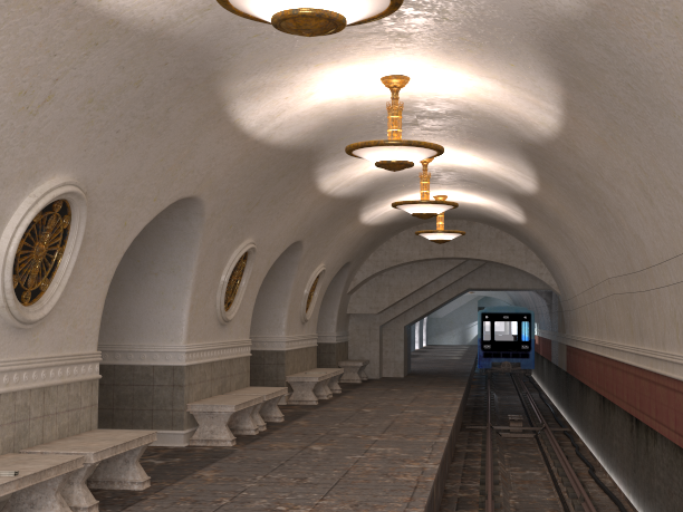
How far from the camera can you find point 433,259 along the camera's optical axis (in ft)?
81.2

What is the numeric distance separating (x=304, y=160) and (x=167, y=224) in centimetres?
211

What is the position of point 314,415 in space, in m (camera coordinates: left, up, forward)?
(0.44, -2.57, 15.96)

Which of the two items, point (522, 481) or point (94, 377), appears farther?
point (522, 481)

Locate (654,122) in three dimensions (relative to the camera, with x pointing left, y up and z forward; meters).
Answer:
(-2.34, 1.00, 7.34)

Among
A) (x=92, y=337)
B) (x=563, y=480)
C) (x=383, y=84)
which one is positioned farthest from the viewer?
(x=563, y=480)

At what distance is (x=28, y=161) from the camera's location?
711cm

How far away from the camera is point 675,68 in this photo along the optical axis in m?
6.10

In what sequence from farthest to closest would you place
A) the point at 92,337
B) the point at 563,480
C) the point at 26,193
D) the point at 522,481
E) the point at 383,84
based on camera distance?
the point at 522,481 → the point at 563,480 → the point at 383,84 → the point at 92,337 → the point at 26,193

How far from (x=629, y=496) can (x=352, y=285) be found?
11.4m

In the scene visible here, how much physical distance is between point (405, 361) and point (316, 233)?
10.8m

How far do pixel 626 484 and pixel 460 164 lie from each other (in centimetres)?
542

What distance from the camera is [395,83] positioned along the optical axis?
32.7 feet

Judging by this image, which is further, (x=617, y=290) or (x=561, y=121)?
(x=617, y=290)

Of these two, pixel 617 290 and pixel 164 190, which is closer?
pixel 164 190

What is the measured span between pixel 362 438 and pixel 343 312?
1195 centimetres

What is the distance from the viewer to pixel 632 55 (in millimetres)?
6541

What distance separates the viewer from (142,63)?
7.40m

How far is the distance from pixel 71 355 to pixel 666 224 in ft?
18.0

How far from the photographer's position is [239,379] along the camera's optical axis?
14.7m

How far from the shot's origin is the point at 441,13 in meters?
7.78

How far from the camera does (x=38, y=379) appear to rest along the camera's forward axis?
8175mm

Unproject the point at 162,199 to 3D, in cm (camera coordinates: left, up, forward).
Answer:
(178, 57, 988)
